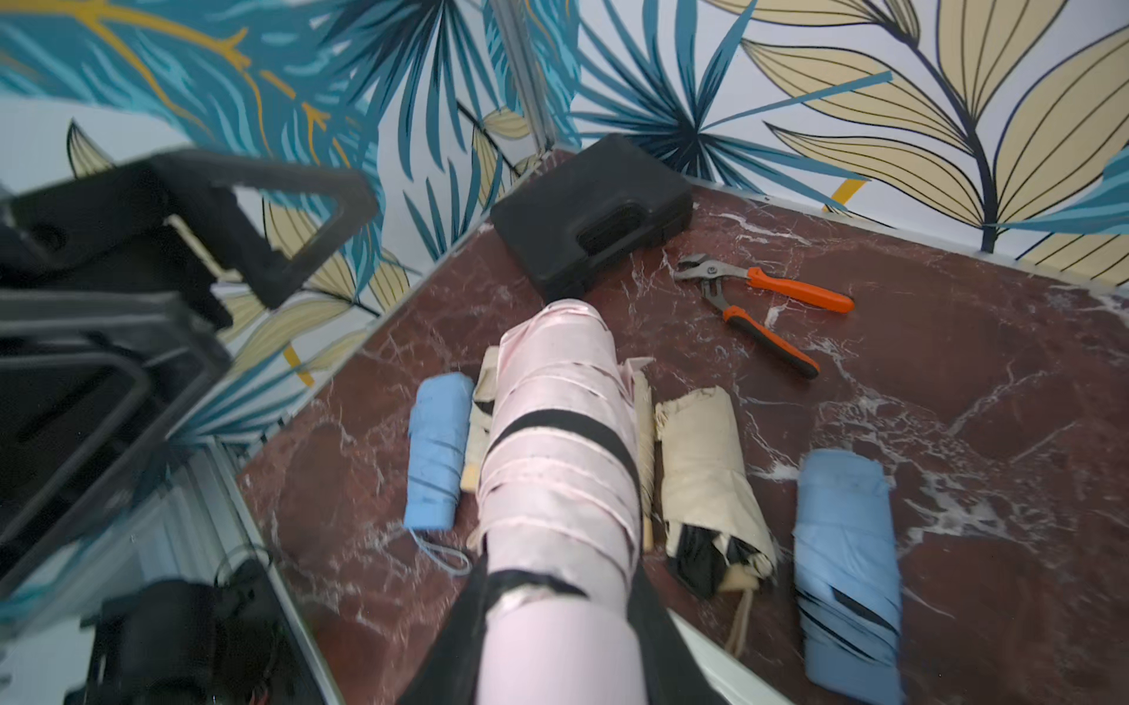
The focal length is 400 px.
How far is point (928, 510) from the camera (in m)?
0.325
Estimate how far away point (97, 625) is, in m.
0.291
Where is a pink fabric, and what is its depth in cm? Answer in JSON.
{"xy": [558, 650], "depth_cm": 5.6}
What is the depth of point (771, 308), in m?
0.457
